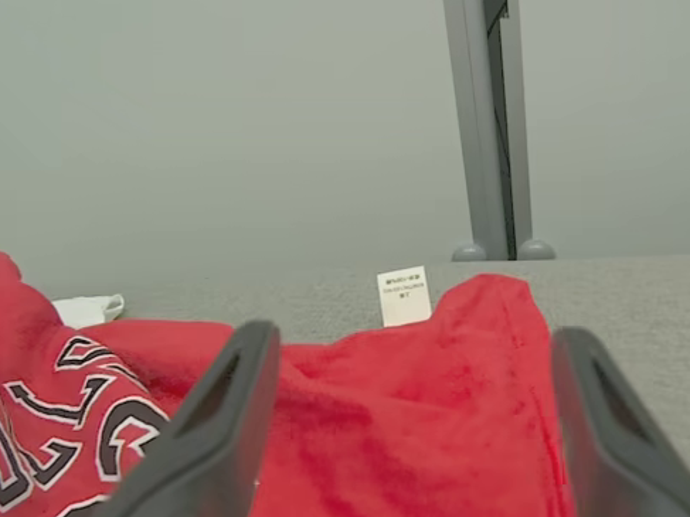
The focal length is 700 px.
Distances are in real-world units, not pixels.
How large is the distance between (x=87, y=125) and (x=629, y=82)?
585mm

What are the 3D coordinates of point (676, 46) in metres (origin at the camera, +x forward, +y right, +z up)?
(0.593, 0.291, 0.188)

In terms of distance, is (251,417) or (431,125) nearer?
(251,417)

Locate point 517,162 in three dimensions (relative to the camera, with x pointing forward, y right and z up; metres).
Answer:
(0.690, 0.173, 0.097)

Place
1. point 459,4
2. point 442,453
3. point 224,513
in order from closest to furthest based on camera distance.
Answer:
point 224,513
point 442,453
point 459,4

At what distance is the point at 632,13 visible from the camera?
594 millimetres

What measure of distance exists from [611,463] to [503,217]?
665mm

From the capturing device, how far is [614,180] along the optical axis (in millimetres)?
664

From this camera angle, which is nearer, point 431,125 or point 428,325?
point 428,325

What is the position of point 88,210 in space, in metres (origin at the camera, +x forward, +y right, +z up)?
(0.884, -0.309, 0.057)

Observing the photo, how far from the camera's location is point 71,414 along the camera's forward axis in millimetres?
330

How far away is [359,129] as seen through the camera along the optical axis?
72.4 centimetres

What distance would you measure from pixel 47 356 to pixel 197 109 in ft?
1.485

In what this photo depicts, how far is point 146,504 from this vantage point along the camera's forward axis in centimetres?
7.4

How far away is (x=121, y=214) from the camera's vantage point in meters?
0.872

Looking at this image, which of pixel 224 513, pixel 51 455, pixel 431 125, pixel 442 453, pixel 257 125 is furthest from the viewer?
pixel 257 125

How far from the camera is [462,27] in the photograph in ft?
2.123

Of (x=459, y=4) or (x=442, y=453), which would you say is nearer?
(x=442, y=453)

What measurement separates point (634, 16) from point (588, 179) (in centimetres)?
15.5

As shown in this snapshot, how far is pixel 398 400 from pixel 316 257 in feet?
1.758

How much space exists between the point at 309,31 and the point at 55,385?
457 mm

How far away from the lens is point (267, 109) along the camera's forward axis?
2.448 ft

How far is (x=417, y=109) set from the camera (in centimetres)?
69.5
